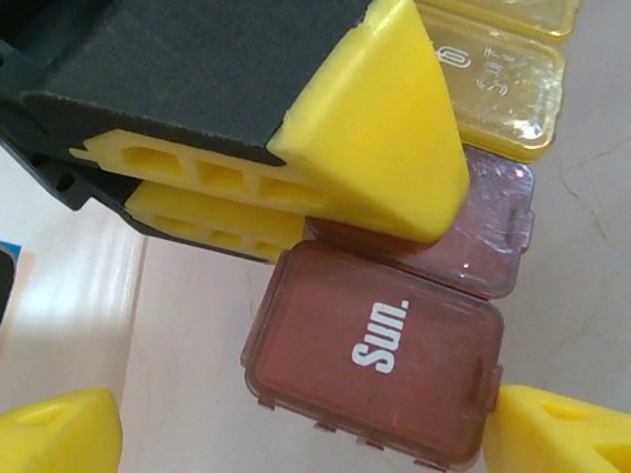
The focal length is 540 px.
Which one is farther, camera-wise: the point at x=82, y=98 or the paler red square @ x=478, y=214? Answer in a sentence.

Comparing the point at x=82, y=98 with the paler red square @ x=478, y=214, the object at greater depth is the paler red square @ x=478, y=214.

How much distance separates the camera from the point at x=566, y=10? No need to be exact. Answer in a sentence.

The distance between the lens and the point at x=566, y=10 is 11 cm.

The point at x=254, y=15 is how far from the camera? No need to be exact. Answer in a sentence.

The distance between the lens and the point at x=254, y=15 is 8 cm.

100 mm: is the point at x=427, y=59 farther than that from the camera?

no

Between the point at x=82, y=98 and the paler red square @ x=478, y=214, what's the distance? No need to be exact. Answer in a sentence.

The Euclidean distance from the point at x=82, y=98 to the paler red square @ x=478, y=214 measures 7 cm.

